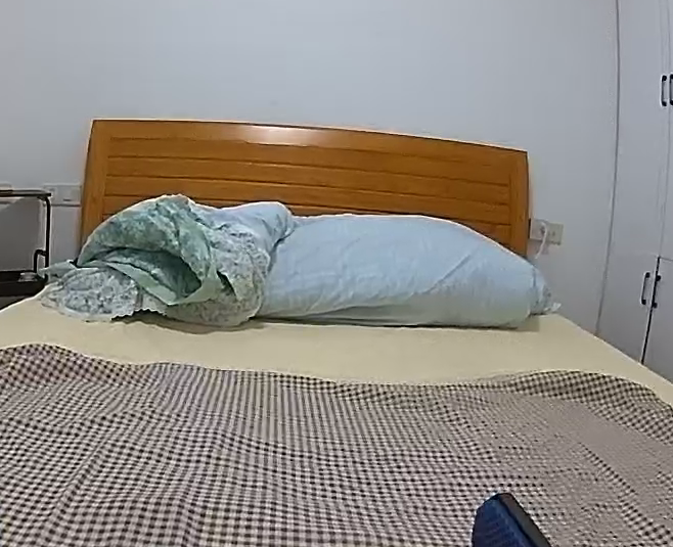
Please tell me the depth of point [607, 383] as seen from the camera. Give it in inches. Format: JSON Answer: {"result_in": 45.0}
Please tell me the depth of point [227, 247] as seen from the camera. Give it in inches. Format: JSON Answer: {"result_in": 57.4}
Please tell me the depth of point [562, 499] as seen from the camera. Give it in inches. Format: JSON Answer: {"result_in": 28.8}
Please tell me the depth of the bed near [320, 467] as seen from the camera. Give it in inches. Format: JSON Answer: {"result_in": 30.1}
Please tell me the depth of point [548, 83] as seen from the camera. Give it in inches. Format: JSON Answer: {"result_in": 92.1}
